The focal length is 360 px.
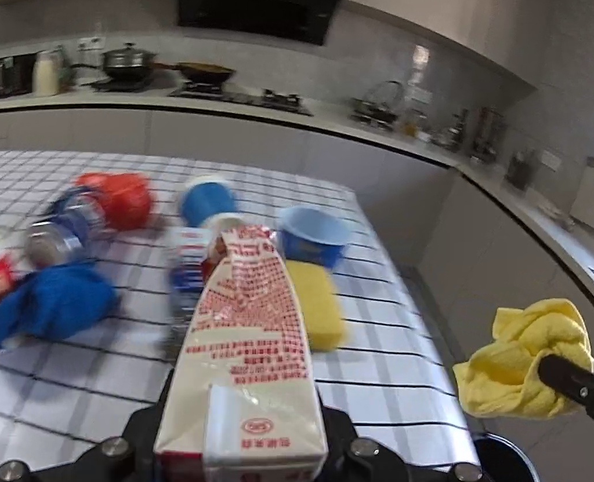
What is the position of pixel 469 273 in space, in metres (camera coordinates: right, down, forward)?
(0.864, 0.133, 1.618)

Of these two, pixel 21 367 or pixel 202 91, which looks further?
pixel 202 91

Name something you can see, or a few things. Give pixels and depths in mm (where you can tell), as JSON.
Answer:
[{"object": "red-and-white milk carton", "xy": [242, 358], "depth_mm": 88}, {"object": "crushed can", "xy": [60, 237], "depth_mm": 252}, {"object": "blue cup", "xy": [205, 201], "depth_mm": 370}, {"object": "blue cloth", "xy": [52, 306], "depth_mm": 199}, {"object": "orange mesh ball", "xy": [121, 200]}, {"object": "blue bowl", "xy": [312, 234]}]

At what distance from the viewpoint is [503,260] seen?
1.384m

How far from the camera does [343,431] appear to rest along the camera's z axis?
81 millimetres

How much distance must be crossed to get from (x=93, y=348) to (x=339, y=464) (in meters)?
0.225

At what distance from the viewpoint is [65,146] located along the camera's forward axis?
1.492m

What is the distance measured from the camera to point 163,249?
354mm

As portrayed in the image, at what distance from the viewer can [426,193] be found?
186.6cm

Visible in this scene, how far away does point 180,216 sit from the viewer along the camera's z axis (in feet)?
1.391

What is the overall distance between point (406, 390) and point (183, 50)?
211.1 cm

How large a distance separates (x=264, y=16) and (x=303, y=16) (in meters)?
0.209

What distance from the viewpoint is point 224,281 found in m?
0.116

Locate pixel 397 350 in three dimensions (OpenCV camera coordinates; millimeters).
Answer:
(94, 97, 306)

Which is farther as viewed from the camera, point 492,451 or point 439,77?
point 439,77

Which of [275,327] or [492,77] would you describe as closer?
[275,327]

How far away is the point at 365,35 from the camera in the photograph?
1862mm

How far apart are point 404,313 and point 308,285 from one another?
0.388 feet
